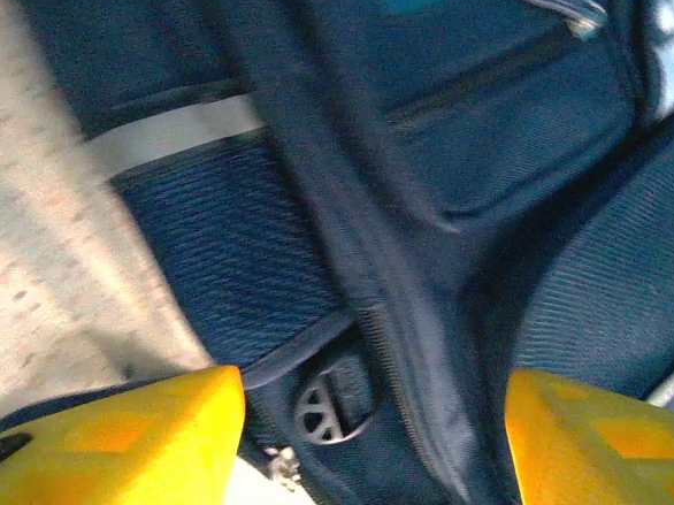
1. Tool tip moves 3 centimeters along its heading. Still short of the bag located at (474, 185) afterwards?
Yep
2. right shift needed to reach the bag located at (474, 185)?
Yep
